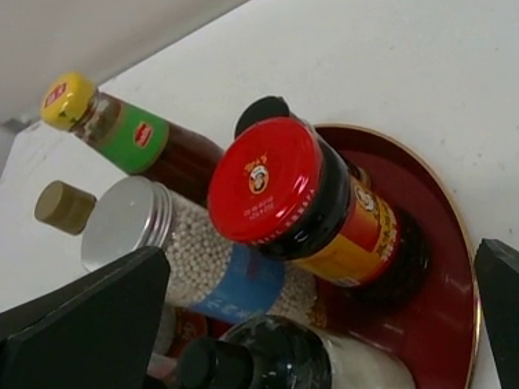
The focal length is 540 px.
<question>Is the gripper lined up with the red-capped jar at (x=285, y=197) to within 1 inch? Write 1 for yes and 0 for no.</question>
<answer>0</answer>
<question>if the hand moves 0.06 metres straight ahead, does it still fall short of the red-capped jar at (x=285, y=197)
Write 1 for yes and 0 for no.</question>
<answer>1</answer>
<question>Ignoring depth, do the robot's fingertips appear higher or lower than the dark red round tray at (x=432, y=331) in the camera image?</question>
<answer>The robot's fingertips are higher in the camera image.</answer>
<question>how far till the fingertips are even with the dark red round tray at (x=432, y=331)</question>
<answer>Estimated 59 millimetres.</answer>
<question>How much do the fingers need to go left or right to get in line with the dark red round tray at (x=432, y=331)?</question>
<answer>62 millimetres right.</answer>
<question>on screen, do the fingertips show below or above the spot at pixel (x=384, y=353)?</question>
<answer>The fingertips appear above the spot at pixel (x=384, y=353) in the shot.</answer>
